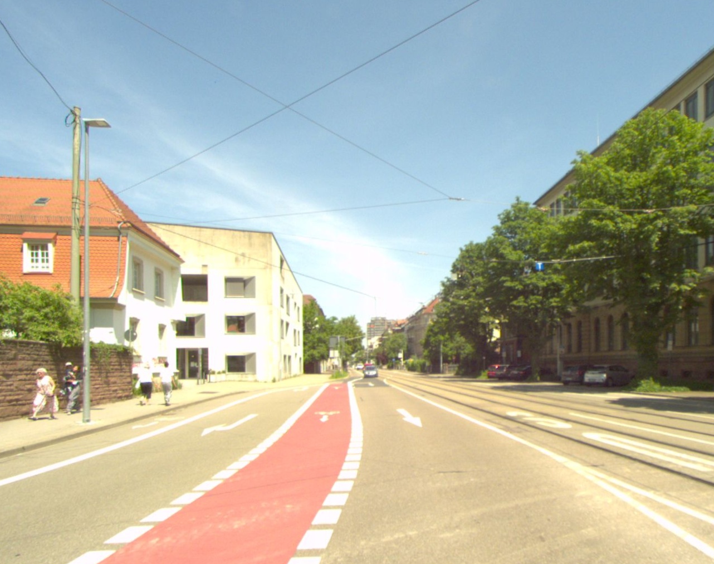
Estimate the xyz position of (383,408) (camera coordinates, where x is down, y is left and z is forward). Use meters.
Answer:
(4.76, -1.11, 18.72)

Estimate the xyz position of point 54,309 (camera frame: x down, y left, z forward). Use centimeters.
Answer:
(105, 969, 1818)

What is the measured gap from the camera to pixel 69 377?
57.5ft

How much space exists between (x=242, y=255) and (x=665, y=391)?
1443 inches

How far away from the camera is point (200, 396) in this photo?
89.6 ft

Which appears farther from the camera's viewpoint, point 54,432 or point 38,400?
point 38,400

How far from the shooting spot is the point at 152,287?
29649mm

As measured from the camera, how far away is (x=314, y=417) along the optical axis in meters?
16.3

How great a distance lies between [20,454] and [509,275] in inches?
1418

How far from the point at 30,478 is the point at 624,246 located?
2653 centimetres

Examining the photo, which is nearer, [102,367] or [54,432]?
[54,432]

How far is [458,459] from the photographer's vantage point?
8.60m

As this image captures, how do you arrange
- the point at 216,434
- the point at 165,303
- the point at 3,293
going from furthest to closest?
the point at 165,303
the point at 3,293
the point at 216,434

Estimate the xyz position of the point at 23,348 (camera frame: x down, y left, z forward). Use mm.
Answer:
(2124, 9770, 16513)

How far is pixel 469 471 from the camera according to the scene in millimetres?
7583

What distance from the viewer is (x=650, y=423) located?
1237cm

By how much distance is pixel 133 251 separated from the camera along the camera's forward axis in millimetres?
27558

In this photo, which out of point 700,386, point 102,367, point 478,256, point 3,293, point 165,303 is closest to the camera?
point 3,293

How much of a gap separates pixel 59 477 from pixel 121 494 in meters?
2.26

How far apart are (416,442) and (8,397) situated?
1223 cm

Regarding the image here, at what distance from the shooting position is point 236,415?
18118 millimetres

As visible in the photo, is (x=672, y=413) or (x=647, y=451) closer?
(x=647, y=451)

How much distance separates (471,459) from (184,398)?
20086 mm
